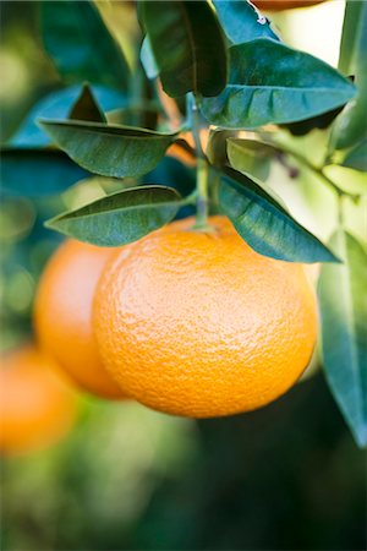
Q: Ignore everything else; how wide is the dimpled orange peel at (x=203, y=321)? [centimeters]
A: Around 7.7 cm across.
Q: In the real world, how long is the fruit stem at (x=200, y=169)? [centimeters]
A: Probably 4.8 cm.
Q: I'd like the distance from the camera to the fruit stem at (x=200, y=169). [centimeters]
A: It's 41.6 cm away.
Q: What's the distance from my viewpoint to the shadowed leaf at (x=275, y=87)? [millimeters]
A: Approximately 364 mm.
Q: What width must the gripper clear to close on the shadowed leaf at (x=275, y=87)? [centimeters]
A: Roughly 2.6 cm.
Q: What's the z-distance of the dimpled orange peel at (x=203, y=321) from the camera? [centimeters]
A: Depth: 39.3 cm.
